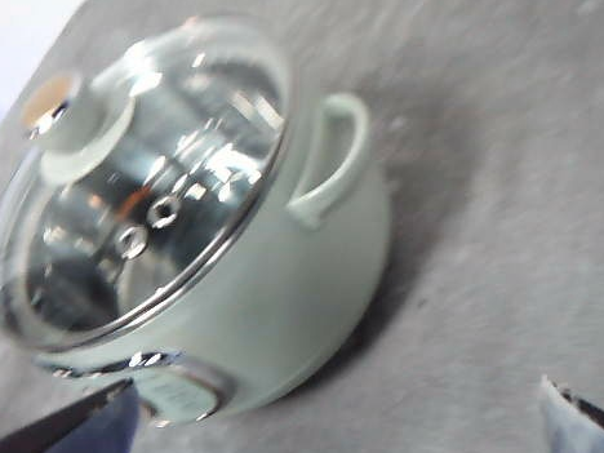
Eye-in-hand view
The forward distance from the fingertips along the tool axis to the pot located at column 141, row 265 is 12.1 inches.
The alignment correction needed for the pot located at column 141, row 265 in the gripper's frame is 6.3 inches to the left and 3.1 inches down.
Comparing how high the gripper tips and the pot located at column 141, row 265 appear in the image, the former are lower.
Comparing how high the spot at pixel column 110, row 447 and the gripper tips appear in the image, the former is lower.
